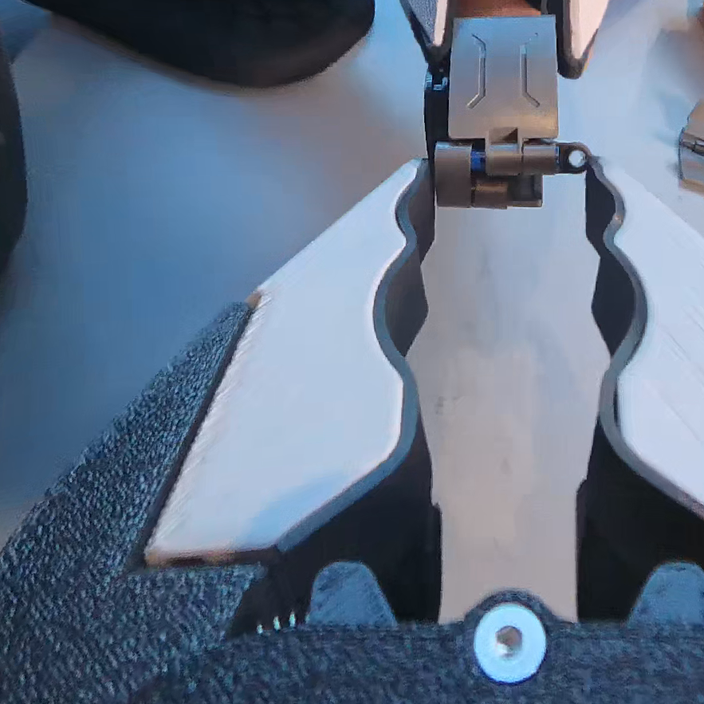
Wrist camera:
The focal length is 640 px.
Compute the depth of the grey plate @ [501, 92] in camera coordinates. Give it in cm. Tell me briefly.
The estimated depth of the grey plate @ [501, 92] from the camera is 13.0 cm.
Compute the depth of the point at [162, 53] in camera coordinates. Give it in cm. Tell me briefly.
The estimated depth of the point at [162, 53] from the camera is 31.5 cm.
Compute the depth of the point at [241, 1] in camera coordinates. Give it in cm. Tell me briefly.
The estimated depth of the point at [241, 1] from the camera is 31.5 cm.
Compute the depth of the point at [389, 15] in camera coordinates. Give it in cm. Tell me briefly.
The estimated depth of the point at [389, 15] from the camera is 35.8 cm.
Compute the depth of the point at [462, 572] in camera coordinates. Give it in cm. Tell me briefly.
The estimated depth of the point at [462, 572] from the camera is 21.0 cm.
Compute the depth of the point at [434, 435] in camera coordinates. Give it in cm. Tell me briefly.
The estimated depth of the point at [434, 435] from the camera is 23.1 cm.
